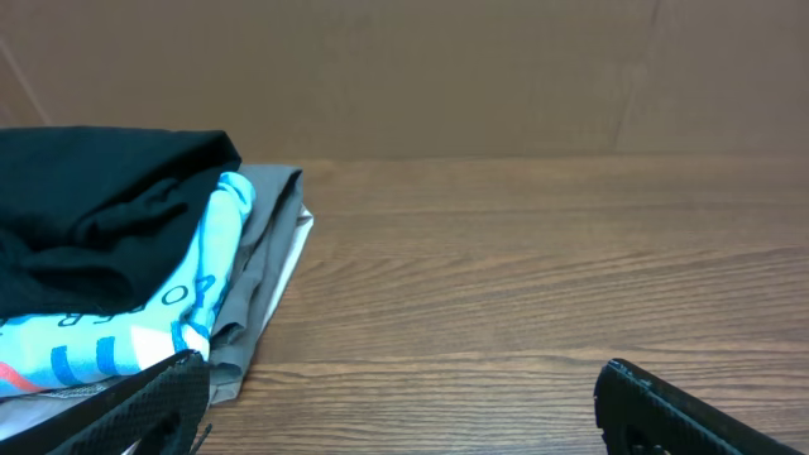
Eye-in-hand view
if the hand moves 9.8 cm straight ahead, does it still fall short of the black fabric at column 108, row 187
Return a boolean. True
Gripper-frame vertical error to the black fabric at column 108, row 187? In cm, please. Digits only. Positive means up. -2.2
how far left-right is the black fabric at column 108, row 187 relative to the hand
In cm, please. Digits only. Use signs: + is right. -19.8
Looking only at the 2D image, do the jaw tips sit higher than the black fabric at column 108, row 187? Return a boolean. False
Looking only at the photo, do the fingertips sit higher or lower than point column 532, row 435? Higher
